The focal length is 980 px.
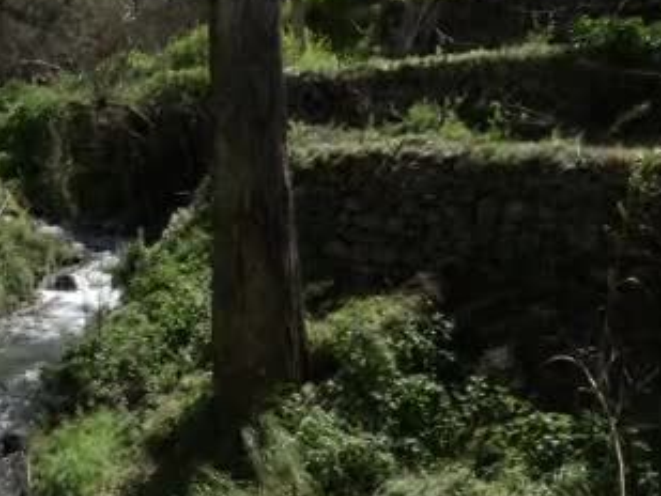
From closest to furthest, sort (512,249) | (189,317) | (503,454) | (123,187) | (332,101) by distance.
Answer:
(503,454) → (512,249) → (189,317) → (332,101) → (123,187)

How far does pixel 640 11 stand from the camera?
9741 mm

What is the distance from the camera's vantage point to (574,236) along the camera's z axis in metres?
6.21

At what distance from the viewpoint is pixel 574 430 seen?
211 inches

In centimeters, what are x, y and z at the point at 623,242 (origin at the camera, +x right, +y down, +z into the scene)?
(170, -3, 594)

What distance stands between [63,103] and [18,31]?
5968 millimetres

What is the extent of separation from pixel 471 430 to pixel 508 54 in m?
4.17

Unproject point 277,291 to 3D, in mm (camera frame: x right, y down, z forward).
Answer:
(-327, 266, 5972)

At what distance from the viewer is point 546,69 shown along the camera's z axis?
828 centimetres

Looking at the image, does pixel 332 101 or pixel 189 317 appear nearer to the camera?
pixel 189 317

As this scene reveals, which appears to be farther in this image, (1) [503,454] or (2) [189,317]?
(2) [189,317]

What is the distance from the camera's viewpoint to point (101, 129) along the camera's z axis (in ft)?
50.0

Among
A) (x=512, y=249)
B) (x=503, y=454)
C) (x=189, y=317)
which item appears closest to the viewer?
(x=503, y=454)

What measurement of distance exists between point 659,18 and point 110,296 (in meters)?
6.34

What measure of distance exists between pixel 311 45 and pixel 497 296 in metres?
7.52

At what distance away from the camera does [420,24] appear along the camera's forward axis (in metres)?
12.0

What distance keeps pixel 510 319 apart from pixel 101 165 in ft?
34.7

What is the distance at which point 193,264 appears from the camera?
8528 mm

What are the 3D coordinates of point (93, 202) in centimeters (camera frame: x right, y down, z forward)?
(-378, -73, 1537)

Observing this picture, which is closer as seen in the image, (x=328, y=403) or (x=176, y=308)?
(x=328, y=403)

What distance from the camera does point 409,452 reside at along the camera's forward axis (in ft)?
18.3

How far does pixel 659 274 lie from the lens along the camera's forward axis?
229 inches

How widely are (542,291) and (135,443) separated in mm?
2829
